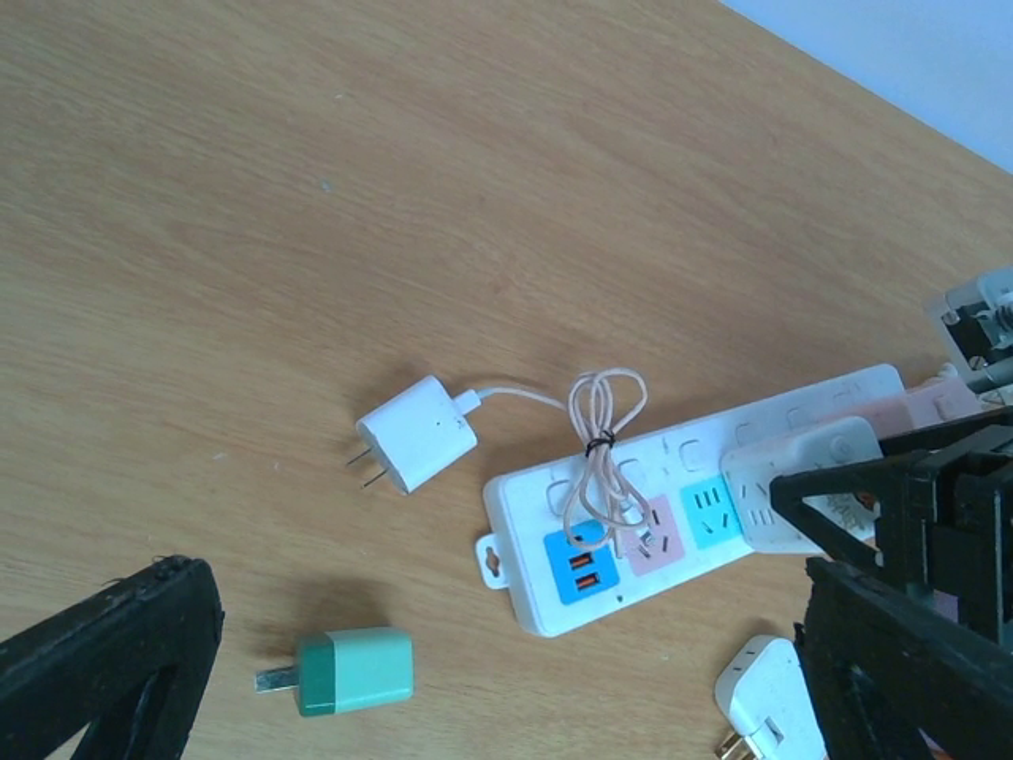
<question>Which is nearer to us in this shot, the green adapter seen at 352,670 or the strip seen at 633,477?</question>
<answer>green adapter</answer>
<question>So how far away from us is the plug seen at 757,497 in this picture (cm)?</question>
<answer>31.8</answer>
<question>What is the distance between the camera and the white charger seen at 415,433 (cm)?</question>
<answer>29.2</answer>
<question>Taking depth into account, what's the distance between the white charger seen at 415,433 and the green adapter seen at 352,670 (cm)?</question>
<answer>10.4</answer>
